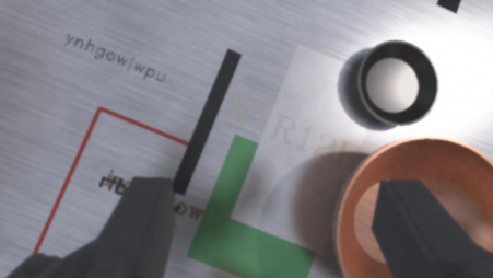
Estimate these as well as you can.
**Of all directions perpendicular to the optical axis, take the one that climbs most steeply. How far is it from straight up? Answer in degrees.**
81 deg

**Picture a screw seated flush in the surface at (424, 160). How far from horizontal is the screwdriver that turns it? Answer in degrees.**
39 deg

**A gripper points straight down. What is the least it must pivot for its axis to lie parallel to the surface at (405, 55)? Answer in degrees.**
46 deg

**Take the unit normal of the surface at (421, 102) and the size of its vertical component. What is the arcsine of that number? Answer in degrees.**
45 deg

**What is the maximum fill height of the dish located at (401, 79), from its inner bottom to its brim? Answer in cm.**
0.8 centimetres

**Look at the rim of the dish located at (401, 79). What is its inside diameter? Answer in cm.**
4.7 centimetres

